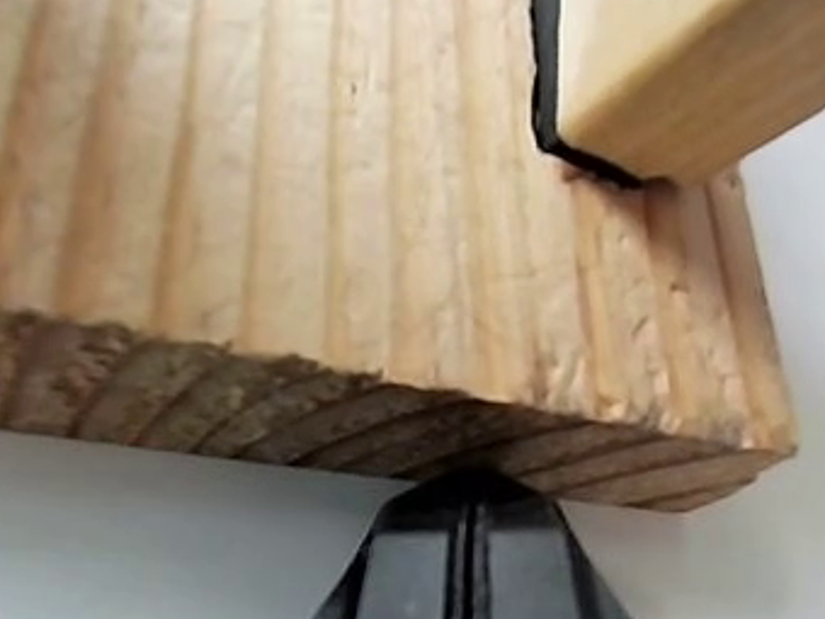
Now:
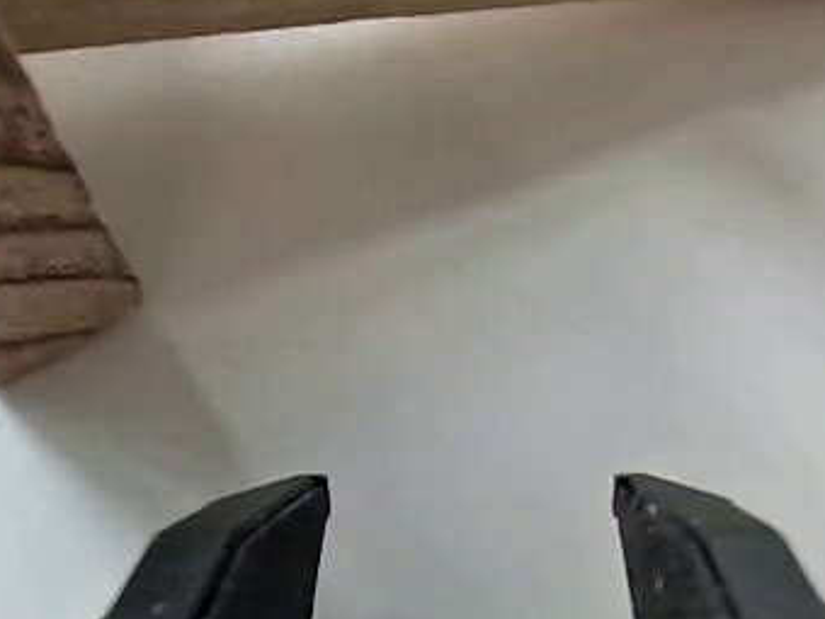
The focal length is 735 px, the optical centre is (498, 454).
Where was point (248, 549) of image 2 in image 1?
on the gripper
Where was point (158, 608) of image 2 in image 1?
on the gripper
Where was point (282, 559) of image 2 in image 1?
on the gripper
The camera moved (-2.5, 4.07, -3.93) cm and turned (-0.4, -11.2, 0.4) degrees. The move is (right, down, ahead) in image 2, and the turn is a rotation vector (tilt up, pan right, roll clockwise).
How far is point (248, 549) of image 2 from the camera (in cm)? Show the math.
Same point in image 1: it moves with the camera, so can't triangulate
Estimated depth ≈ 7.4 cm
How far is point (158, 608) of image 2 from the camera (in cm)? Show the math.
Same point in image 1: it moves with the camera, so can't triangulate
Estimated depth ≈ 6.5 cm
